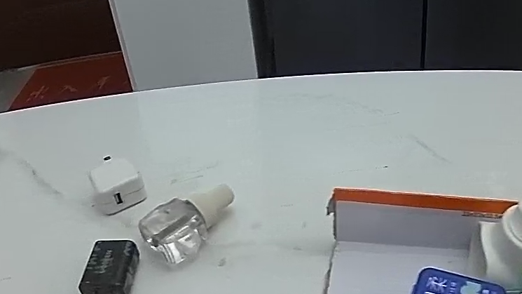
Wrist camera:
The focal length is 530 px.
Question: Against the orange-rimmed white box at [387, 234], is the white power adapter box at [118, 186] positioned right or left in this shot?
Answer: Left.

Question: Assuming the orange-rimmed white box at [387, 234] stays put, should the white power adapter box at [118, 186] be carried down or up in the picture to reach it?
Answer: Down.

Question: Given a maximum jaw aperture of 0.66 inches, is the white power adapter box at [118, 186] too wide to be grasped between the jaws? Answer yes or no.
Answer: Yes.

